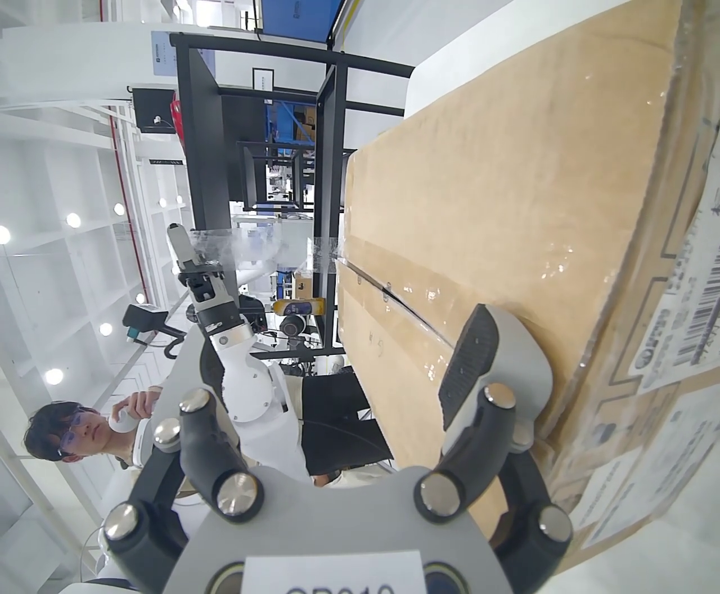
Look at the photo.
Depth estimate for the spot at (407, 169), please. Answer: 0.176 meters.
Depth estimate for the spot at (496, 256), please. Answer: 0.110 meters.
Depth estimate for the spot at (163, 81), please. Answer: 3.015 meters.
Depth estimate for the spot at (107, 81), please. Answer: 2.870 meters.
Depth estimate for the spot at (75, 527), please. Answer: 2.526 meters.
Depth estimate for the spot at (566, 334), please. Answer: 0.081 meters.
